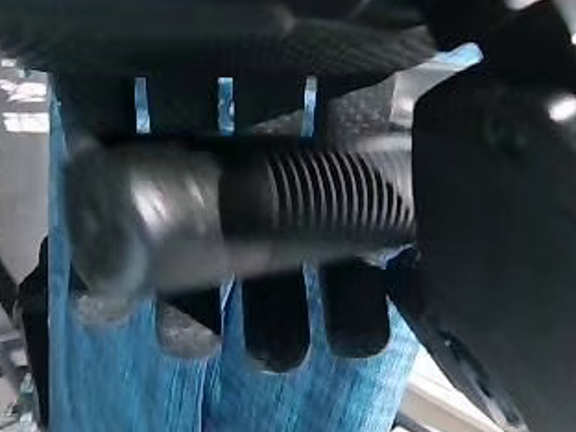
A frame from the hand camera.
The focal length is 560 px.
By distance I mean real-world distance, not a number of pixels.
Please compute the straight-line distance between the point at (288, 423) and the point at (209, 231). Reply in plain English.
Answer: I get 14.2 centimetres.
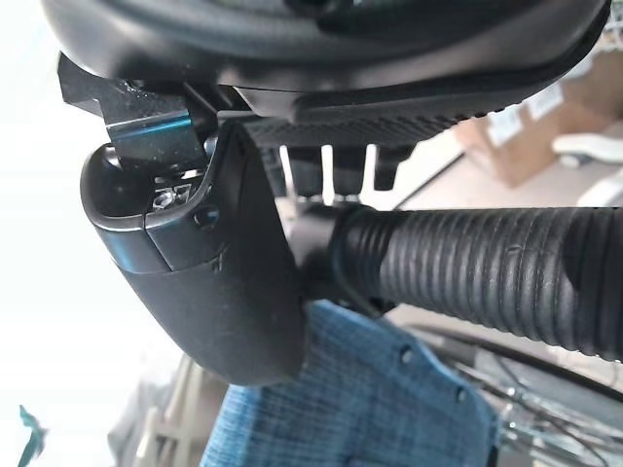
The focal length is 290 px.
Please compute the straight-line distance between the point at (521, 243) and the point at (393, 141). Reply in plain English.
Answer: I get 4.0 centimetres.
